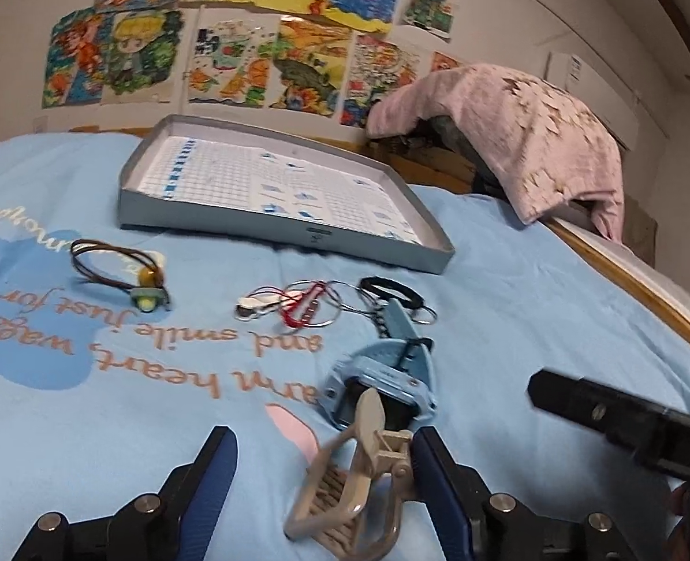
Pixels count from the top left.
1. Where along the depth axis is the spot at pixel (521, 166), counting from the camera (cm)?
Approximately 58.8 cm.
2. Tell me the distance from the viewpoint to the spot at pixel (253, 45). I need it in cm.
100.3 cm from the camera.
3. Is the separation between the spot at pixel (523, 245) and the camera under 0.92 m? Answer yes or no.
yes
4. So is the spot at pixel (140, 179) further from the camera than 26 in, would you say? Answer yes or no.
no
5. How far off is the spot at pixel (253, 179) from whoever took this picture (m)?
The spot at pixel (253, 179) sits about 0.408 m away.
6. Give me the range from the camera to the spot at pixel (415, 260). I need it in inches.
14.7 in or so.
